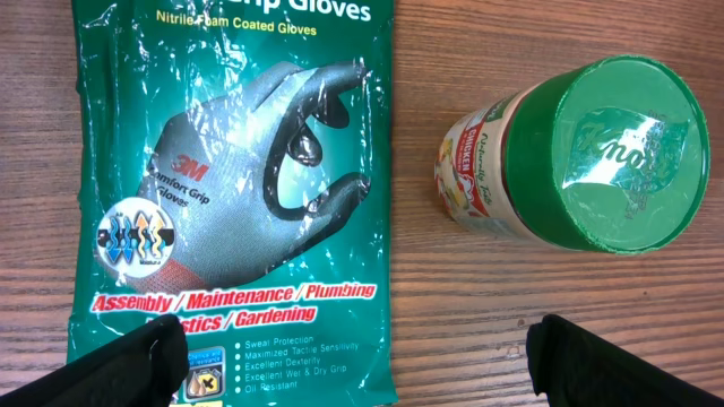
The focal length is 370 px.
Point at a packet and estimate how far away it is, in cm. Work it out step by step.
Pixel: (234, 88)
Edge pixels: (80, 203), (389, 203)
Span in the image = 389 - 80 = 309 px
Real span ≈ 12.9 cm
Depth = focal length · real span / span in the image = 370 · 12.9 / 309 = 15.4 cm
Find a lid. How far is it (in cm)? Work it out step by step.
Pixel: (606, 150)
Edge pixels: (606, 59), (606, 251)
Span in the image = 251 - 59 = 192 px
Real span ≈ 6.2 cm
Depth = focal length · real span / span in the image = 370 · 6.2 / 192 = 11.9 cm
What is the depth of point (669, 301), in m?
0.233
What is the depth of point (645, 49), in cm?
22.7
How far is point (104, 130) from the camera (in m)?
0.143
